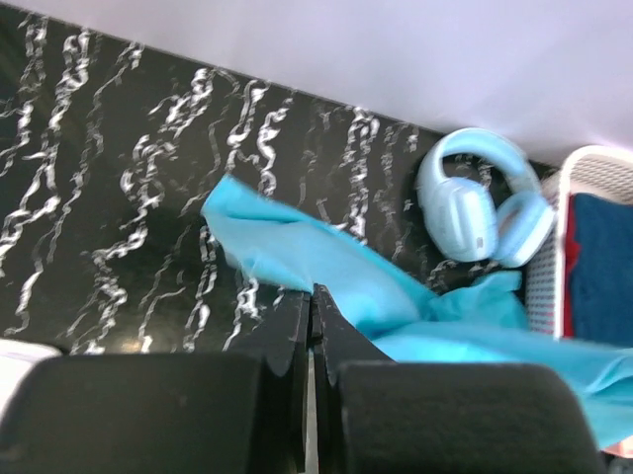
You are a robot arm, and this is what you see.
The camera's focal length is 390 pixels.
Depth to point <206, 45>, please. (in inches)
19.7 inches

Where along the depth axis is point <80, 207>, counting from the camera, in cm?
46.5 centimetres

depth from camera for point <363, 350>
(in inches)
3.3 inches

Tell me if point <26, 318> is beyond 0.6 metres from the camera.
no

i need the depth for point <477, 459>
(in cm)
2.9 centimetres

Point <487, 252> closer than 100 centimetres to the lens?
yes

